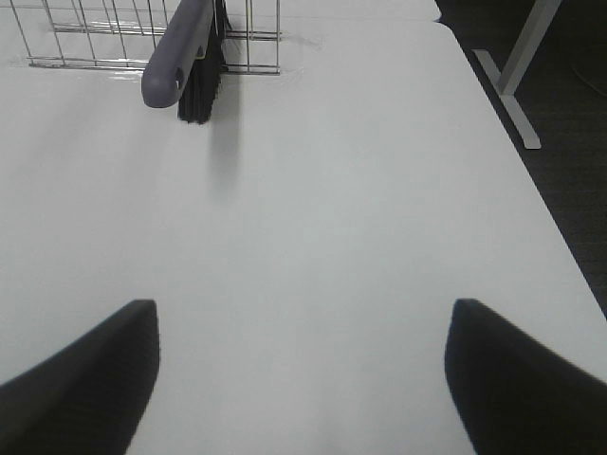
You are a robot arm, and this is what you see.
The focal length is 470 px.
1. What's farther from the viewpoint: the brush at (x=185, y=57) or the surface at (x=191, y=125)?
the surface at (x=191, y=125)
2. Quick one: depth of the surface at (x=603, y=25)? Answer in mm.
2308 mm
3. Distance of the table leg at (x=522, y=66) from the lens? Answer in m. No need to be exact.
1.74 m
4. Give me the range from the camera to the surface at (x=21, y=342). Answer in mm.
347 mm
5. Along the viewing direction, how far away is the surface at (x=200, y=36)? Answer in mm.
441 mm
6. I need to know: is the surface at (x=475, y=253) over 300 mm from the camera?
yes
